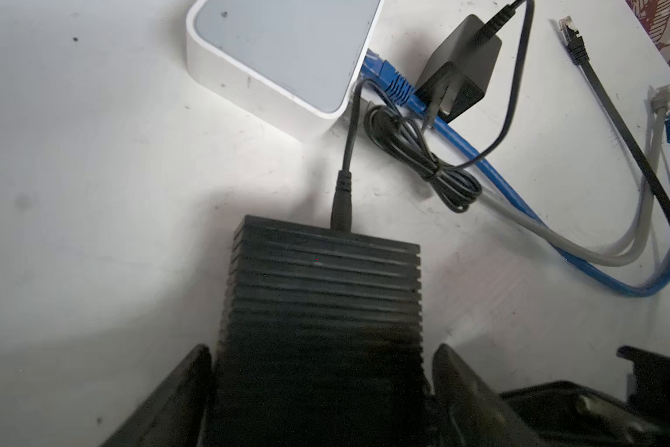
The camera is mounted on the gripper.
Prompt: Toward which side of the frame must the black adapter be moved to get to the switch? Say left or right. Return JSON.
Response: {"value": "left"}

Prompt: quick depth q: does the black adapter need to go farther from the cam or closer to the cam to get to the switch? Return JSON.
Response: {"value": "closer"}

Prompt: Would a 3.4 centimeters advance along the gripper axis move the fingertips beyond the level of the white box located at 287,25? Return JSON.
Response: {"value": false}

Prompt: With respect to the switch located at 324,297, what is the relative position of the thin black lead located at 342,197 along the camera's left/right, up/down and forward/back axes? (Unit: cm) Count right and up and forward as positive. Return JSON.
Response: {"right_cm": 0.7, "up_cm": 2.8, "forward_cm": 2.4}

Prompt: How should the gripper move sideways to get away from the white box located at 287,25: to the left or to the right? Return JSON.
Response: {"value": "right"}

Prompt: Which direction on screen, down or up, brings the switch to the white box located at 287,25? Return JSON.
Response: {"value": "up"}

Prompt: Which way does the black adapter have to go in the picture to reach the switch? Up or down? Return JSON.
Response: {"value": "down"}

